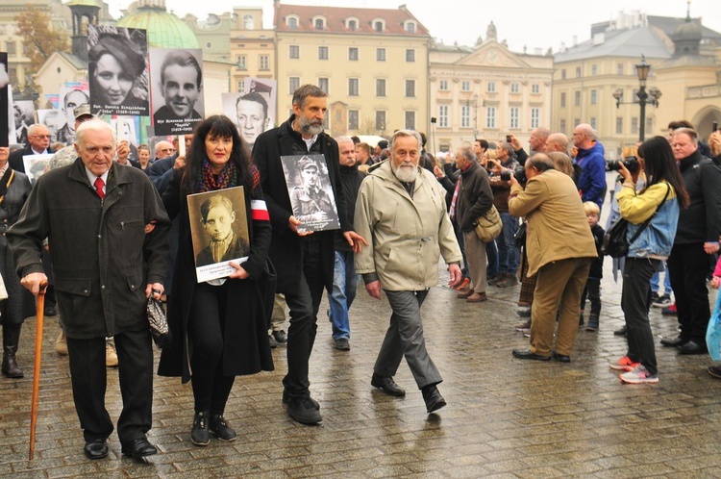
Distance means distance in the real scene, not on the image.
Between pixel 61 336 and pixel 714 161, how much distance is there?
6771 millimetres

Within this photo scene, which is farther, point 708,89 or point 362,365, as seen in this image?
point 708,89

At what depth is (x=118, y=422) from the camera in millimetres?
5660

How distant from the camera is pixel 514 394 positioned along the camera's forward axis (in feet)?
23.5

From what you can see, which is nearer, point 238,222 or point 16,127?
point 238,222

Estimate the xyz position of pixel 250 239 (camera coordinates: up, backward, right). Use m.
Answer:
(0.00, -5.95, -0.71)

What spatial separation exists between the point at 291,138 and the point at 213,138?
2.95 feet

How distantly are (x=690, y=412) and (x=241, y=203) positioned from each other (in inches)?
141

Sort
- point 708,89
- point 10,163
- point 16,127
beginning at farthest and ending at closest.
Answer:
point 708,89, point 16,127, point 10,163

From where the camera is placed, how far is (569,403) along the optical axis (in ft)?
22.7

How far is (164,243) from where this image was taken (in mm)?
5754

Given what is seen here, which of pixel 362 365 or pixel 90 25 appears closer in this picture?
pixel 362 365

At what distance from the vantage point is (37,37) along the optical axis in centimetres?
6756

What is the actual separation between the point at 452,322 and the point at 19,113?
40.7ft

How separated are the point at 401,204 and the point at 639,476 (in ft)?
8.25

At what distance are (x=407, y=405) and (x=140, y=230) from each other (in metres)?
2.46

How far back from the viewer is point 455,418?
21.3 ft

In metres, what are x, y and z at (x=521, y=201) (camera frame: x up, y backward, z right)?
(0.35, -8.40, 1.47)

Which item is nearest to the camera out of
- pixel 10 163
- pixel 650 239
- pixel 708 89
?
pixel 650 239

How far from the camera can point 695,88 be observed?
71250 millimetres

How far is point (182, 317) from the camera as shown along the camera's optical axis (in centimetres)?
579

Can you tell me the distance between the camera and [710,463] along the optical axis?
5578 mm

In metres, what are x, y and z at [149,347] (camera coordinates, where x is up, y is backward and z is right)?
(-0.67, -5.71, -1.31)
